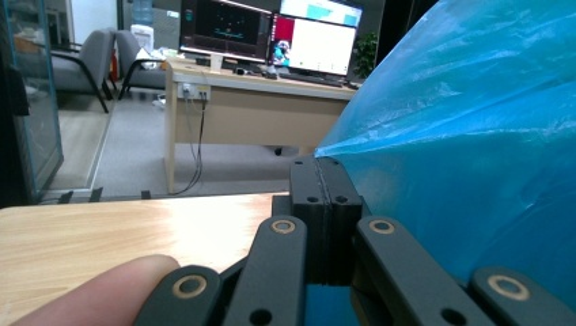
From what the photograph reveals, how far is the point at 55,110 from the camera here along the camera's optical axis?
158.4cm

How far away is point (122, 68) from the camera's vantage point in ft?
11.443

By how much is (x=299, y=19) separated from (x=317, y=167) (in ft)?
7.203

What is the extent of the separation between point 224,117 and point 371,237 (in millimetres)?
1703

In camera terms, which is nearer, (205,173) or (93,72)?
(205,173)

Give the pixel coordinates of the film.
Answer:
(469, 136)

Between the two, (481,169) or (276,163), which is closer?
(481,169)

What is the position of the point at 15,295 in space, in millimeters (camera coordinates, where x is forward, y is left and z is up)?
(332, 307, -150)

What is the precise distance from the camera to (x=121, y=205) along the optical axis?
516 mm

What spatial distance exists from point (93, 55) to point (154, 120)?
779 mm

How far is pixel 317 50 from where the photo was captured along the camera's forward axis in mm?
2155

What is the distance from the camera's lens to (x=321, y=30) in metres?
2.102

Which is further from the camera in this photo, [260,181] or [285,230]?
[260,181]

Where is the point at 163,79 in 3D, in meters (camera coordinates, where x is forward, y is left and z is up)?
(3.238, 1.368, 0.922)

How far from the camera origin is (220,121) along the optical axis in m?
1.703

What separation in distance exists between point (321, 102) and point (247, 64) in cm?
58.3

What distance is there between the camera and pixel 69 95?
3.108 m

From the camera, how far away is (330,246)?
83 millimetres
